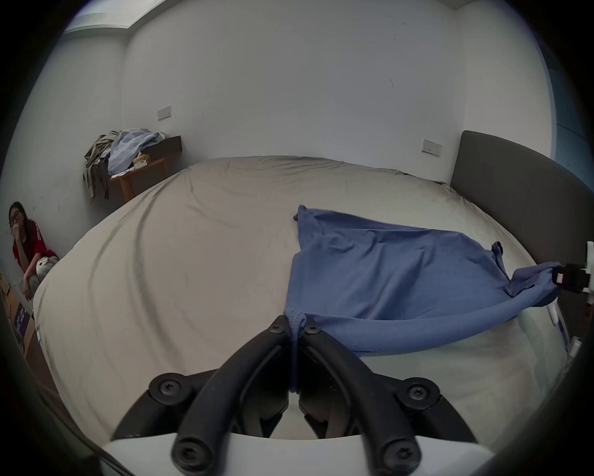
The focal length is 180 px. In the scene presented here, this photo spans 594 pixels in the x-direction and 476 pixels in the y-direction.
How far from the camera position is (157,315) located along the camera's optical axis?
0.195 metres

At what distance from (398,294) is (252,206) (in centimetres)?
42.2

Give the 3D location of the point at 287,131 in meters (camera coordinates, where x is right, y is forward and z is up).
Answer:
(-0.064, 1.054, 0.733)

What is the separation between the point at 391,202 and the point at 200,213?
637mm

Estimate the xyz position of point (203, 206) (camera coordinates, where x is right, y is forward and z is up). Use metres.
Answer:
(-0.289, 0.488, 0.102)

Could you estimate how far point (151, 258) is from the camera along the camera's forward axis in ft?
0.957

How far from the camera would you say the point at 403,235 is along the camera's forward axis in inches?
14.26

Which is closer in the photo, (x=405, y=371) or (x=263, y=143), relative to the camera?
(x=405, y=371)

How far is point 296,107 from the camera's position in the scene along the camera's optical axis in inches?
37.44

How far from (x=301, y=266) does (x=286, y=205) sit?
0.256 m

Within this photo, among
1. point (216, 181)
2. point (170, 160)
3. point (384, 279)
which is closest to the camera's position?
point (384, 279)

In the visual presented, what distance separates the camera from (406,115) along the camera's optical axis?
856mm

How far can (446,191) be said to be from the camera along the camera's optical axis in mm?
891

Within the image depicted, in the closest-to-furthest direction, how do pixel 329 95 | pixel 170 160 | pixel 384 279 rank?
pixel 384 279 → pixel 329 95 → pixel 170 160

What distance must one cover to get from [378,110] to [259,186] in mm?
972

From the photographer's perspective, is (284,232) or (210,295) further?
(284,232)

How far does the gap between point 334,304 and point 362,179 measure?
2.398 feet

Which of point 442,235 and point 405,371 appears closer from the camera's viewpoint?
point 405,371

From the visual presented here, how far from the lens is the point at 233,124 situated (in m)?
1.047

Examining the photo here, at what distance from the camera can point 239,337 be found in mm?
194

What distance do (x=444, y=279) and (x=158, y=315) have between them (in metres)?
0.508

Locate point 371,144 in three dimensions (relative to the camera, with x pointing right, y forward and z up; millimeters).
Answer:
(509, 1027, 650)

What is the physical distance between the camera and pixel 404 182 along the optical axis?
0.870 metres
